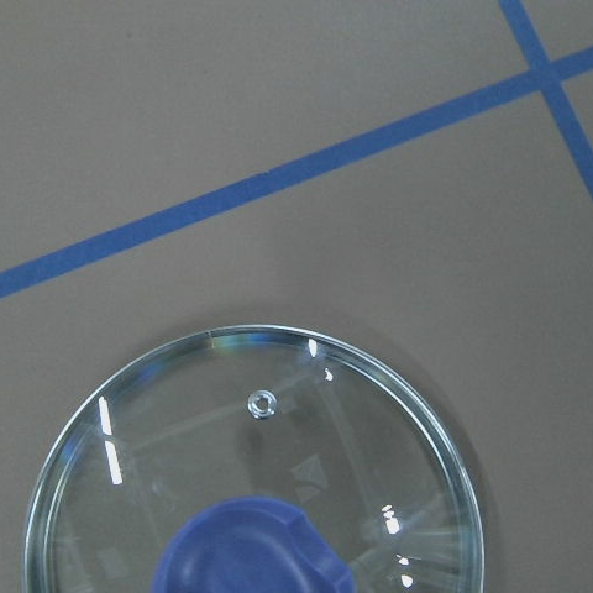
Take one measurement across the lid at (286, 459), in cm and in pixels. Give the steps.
True span ≈ 16.8 cm
Edge pixels: (47, 459), (460, 459)
Span in pixels = 460 - 47 = 413 px
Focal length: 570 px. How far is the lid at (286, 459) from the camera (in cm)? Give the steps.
Distance from the camera = focal length × true span / span in pixels = 570 × 16.8 / 413 = 23.2 cm
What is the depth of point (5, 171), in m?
0.242
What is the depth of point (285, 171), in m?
0.248
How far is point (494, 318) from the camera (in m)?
0.246
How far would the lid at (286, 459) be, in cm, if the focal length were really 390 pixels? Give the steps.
Distance from the camera = focal length × true span / span in pixels = 390 × 16.8 / 413 = 15.9 cm
